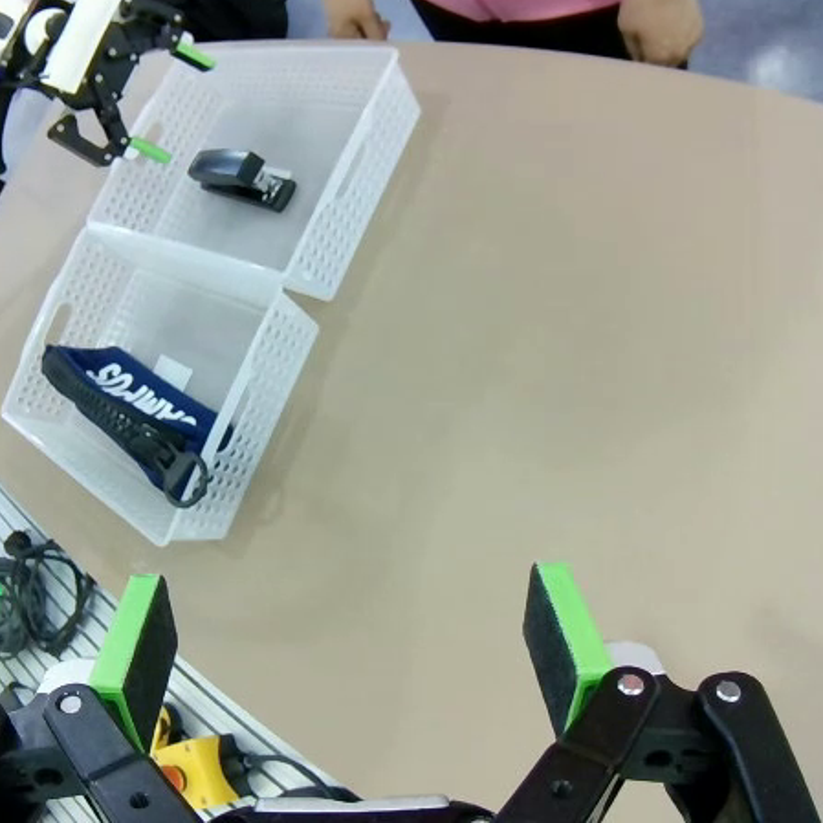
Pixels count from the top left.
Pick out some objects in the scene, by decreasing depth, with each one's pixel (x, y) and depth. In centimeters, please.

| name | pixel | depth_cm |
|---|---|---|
| white plastic basket | [341, 120] | 59.0 |
| white plastic basket | [242, 343] | 57.6 |
| black stapler | [237, 175] | 57.4 |
| navy blue pouch | [165, 431] | 49.2 |

